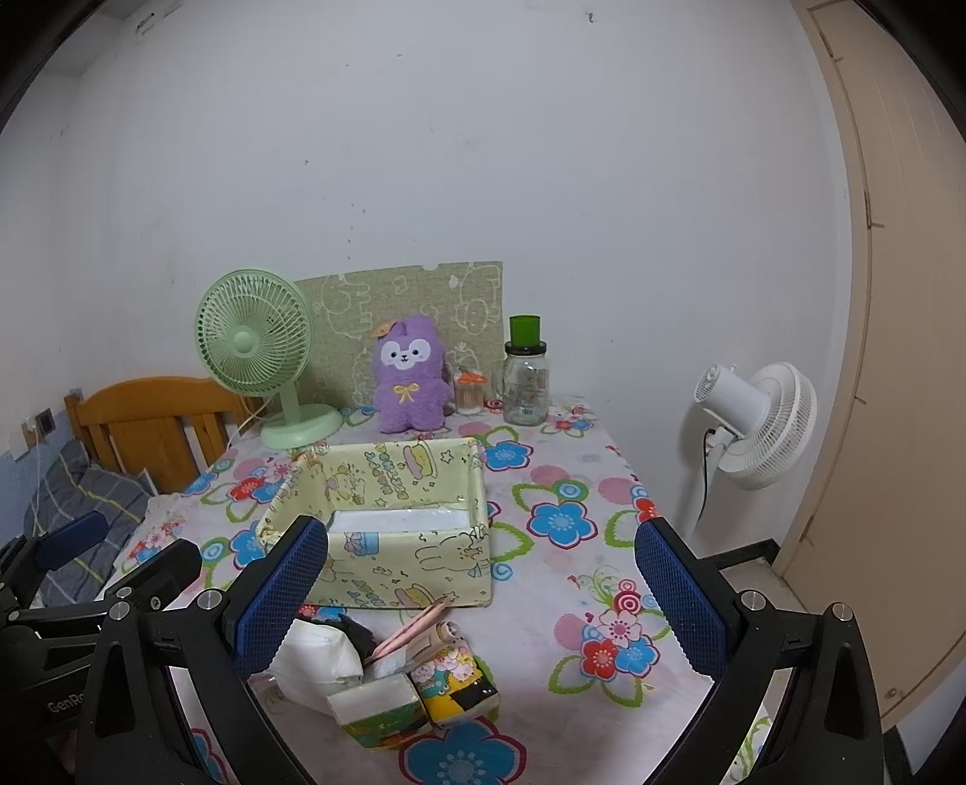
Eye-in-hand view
**Which side border of the image, right or left, has more space between it and the white floor fan?**
Left

**Suppose the white floor fan gets nudged to the right in the picture; would it end up more centred?**
No

